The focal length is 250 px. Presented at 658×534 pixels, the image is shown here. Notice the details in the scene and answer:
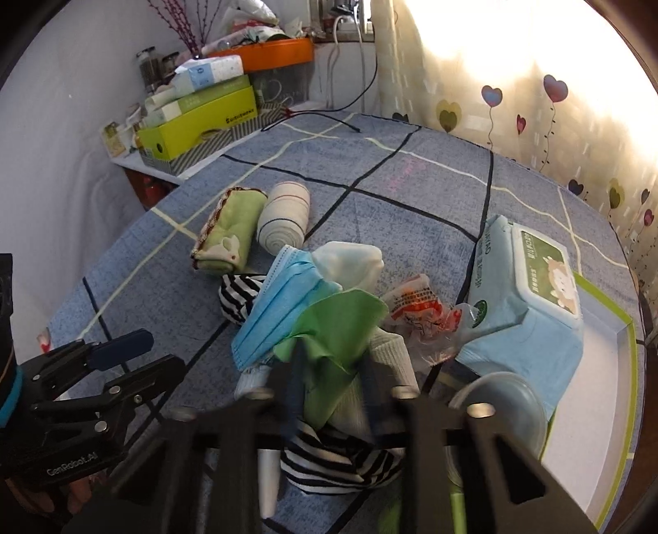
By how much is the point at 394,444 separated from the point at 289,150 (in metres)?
0.423

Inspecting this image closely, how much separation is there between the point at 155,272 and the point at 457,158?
1.592 feet

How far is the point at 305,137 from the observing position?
1.360 ft

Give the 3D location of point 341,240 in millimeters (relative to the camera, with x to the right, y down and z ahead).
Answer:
(13, -40, 254)

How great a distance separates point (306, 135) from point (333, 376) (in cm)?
44.4

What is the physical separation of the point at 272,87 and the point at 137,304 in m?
0.625

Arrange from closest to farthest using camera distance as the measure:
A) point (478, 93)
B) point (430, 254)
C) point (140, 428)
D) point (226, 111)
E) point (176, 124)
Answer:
point (140, 428) → point (430, 254) → point (478, 93) → point (176, 124) → point (226, 111)

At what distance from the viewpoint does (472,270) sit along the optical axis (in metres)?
0.219

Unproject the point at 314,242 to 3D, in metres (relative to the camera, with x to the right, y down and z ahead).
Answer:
(-0.013, -0.037, 0.253)

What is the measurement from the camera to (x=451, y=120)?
41.3 centimetres

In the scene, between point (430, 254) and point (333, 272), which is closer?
point (333, 272)

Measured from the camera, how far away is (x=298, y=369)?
94 mm

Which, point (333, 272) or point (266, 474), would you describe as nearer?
point (266, 474)

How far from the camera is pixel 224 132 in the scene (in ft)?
1.401

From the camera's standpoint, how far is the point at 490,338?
0.133 meters

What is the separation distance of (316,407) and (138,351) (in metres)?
0.141

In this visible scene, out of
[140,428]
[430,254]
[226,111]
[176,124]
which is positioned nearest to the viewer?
[140,428]

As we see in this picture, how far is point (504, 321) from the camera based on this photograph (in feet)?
0.431

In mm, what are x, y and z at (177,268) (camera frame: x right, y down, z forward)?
(-166, -12, 244)

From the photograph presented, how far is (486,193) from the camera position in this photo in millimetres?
300

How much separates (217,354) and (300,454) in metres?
0.109

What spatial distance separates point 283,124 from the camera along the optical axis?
0.467 meters

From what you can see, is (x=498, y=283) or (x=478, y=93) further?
(x=478, y=93)
